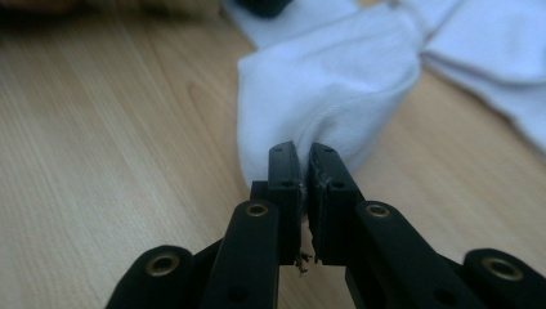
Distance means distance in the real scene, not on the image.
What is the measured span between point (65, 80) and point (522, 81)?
0.236 m

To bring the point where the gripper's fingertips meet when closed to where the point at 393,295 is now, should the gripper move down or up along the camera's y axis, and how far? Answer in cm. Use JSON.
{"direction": "down", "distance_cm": 1.9}

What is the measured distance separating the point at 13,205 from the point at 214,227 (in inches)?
3.45

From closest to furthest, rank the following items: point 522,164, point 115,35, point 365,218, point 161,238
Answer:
point 365,218 < point 161,238 < point 522,164 < point 115,35

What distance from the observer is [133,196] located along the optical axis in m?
0.124

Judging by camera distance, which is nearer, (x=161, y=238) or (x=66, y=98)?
(x=161, y=238)

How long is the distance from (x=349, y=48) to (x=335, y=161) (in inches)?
3.15

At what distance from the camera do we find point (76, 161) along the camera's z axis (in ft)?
0.426

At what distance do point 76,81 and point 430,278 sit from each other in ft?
0.576

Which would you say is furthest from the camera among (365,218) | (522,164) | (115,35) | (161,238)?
(115,35)

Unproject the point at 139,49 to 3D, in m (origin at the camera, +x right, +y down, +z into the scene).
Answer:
(-0.075, -0.059, 0.158)

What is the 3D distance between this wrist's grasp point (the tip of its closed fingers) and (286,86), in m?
0.046

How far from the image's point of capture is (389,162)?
0.445ft

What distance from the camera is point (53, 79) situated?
148 mm

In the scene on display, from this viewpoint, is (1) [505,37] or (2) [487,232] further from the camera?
(1) [505,37]

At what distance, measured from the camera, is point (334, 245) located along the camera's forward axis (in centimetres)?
7.9

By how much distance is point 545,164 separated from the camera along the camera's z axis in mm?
139

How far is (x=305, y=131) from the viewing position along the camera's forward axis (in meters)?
0.113

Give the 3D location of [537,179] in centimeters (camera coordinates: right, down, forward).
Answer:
(12.9, 1.2, 13.6)

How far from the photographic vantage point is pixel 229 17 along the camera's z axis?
17.2cm

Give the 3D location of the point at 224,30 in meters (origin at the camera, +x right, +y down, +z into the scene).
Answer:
(-0.029, -0.074, 0.167)

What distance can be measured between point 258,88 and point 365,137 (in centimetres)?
5.6

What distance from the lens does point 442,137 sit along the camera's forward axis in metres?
0.143

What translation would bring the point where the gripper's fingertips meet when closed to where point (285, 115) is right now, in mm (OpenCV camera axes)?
(-3, -24, 13)

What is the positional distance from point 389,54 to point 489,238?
0.096 meters

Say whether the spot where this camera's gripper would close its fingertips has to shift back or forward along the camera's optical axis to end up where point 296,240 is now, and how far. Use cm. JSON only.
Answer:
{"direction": "back", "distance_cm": 3.3}

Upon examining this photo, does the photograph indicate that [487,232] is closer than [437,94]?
Yes
